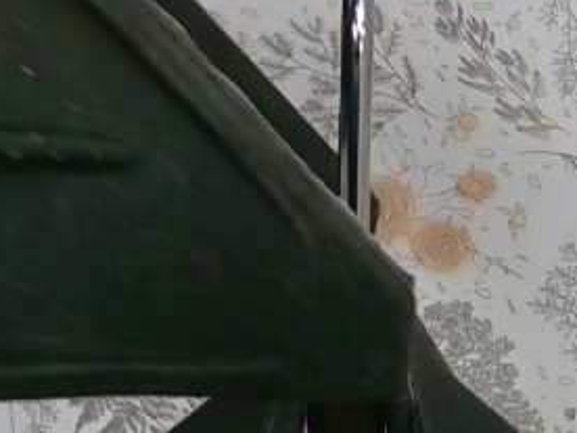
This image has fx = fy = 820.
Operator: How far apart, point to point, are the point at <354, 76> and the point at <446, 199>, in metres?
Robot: 0.338
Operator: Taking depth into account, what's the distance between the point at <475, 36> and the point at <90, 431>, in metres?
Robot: 0.302
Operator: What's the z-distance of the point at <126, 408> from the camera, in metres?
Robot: 0.432
